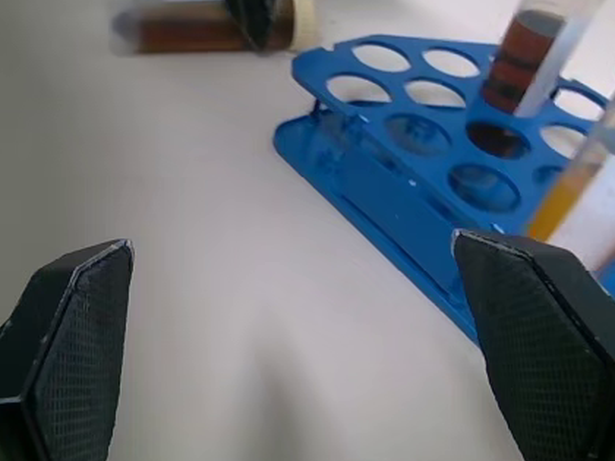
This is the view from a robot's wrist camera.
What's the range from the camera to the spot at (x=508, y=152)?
~25.7 cm.
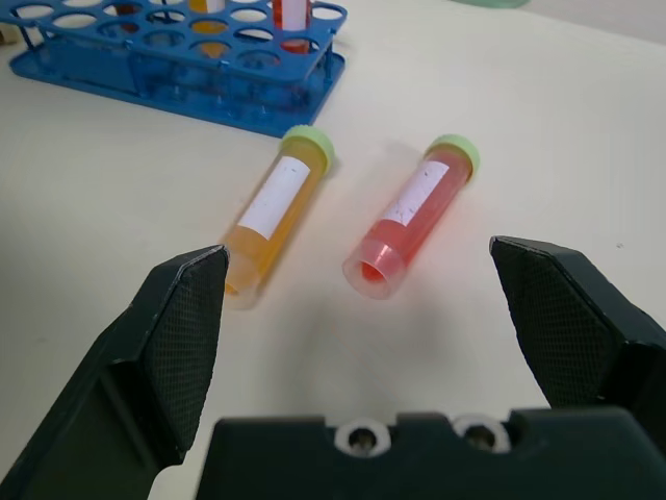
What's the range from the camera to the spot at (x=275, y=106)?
~29.1 cm.
